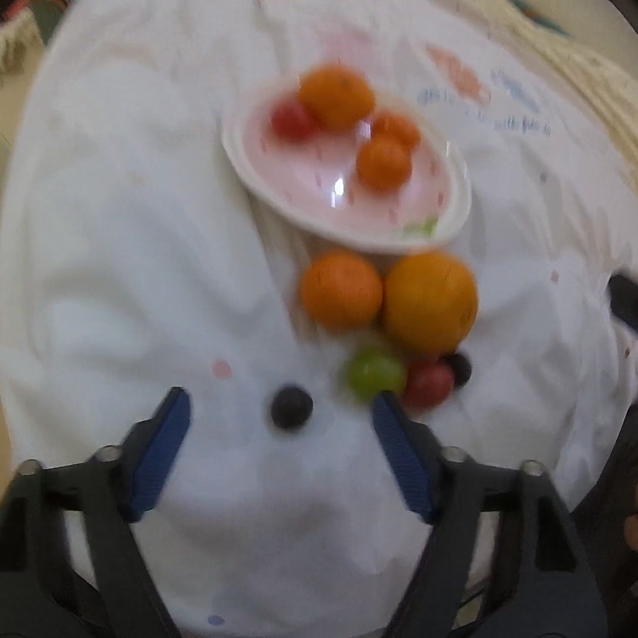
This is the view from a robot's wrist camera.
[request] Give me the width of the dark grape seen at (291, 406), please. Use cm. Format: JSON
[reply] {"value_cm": 2.1}
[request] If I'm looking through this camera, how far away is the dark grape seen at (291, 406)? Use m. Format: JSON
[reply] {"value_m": 0.147}
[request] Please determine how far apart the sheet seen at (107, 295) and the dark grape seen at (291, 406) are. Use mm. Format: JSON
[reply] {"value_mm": 113}
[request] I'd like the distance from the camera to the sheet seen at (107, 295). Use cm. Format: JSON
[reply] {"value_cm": 14.3}
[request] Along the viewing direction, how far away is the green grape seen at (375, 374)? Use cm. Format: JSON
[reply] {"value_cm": 15.1}
